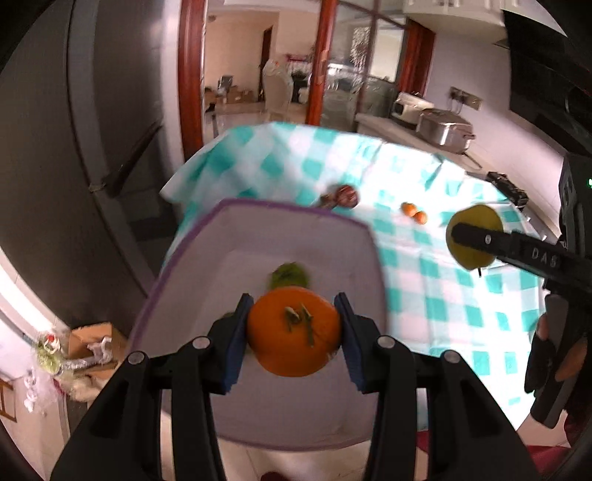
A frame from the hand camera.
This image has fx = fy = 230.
Prompt: Need depth of the spot at pixel <145, 346> from the camera.
A) 37 centimetres B) 75 centimetres C) 150 centimetres D) 19 centimetres
Response: D) 19 centimetres

Prompt: Measured from the camera, is the spot at pixel <452, 133> farther than the spot at pixel <283, 49>?
A) No B) Yes
Response: A) No

Prompt: the depth at the spot at pixel <308, 234>?
A) 83 centimetres B) 39 centimetres
Response: B) 39 centimetres

